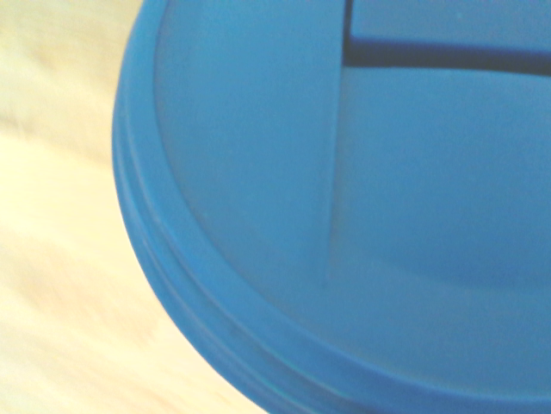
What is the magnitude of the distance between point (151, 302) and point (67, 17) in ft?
0.698

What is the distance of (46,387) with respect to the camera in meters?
0.326

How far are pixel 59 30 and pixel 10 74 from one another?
0.046 metres

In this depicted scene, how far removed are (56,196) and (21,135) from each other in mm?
50

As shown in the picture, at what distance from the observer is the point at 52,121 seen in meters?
0.360

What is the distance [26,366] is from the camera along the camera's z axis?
0.329 m

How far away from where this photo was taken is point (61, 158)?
35.4cm

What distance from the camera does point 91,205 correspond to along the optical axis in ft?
1.143

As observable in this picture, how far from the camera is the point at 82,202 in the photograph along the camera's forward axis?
349 millimetres

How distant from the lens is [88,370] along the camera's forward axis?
1.078ft

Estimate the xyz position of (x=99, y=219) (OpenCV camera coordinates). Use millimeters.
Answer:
(-117, 11, 347)

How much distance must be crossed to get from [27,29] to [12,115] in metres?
0.065

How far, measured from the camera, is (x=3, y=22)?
37.4 centimetres

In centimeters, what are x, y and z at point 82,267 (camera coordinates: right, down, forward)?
(-12.6, 4.3, 34.1)

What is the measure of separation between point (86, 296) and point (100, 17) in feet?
0.651

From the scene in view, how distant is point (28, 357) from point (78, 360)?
0.031m

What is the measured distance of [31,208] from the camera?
0.348 meters

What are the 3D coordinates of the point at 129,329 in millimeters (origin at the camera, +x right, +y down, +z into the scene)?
(-93, 81, 334)
